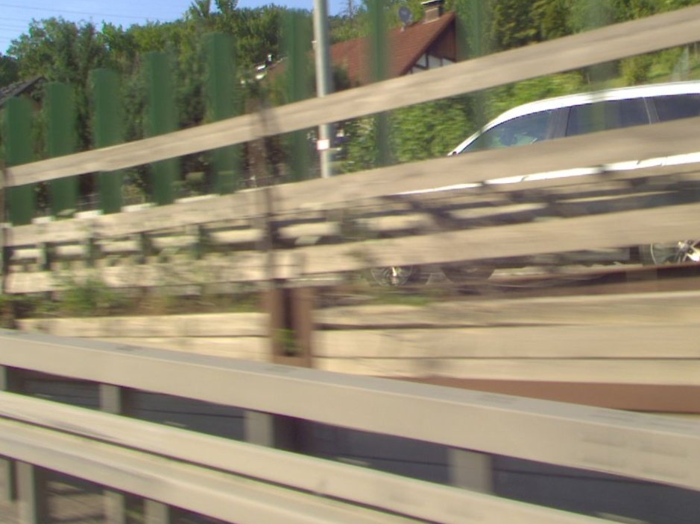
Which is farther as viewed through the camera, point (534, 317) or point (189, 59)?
point (189, 59)

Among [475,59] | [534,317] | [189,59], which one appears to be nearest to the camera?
[534,317]

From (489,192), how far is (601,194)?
58 cm

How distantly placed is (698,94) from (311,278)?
3444 mm

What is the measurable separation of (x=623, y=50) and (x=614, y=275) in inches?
38.4

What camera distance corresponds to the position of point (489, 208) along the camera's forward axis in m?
3.93

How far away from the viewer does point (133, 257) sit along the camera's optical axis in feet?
16.1

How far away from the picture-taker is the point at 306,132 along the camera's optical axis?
14.8ft

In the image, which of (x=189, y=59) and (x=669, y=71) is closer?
(x=189, y=59)

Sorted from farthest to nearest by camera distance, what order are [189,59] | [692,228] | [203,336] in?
[189,59], [203,336], [692,228]

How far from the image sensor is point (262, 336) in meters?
4.11

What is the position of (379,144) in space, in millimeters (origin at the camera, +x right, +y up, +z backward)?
(174, 649, -4187)

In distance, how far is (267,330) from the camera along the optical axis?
13.4 feet

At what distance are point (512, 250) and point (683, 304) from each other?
33.7 inches

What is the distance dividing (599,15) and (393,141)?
1.38 metres

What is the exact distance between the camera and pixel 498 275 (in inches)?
136

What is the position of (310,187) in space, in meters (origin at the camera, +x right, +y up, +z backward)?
(-0.21, 0.40, -4.14)

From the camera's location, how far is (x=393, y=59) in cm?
427

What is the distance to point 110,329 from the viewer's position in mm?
4964

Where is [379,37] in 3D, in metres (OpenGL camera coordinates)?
(0.17, 1.24, -4.16)

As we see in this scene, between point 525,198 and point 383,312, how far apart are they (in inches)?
36.6

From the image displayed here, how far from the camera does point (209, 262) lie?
205 inches

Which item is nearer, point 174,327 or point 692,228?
point 692,228
